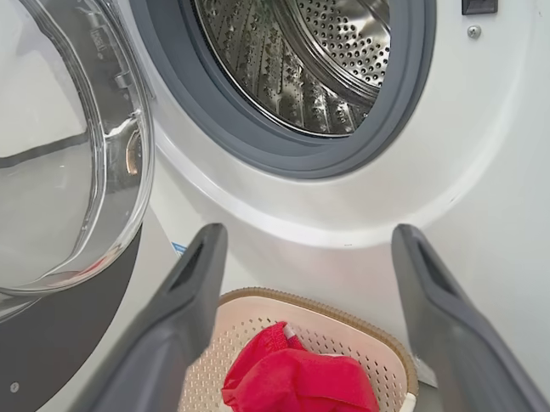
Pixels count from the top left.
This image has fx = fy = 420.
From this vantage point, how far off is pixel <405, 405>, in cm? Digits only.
40.1
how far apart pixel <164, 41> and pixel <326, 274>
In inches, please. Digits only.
14.1
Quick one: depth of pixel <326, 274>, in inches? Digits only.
21.3
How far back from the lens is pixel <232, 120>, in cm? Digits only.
56.5
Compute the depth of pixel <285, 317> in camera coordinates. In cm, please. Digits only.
60.2
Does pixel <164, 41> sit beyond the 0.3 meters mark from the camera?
Yes.
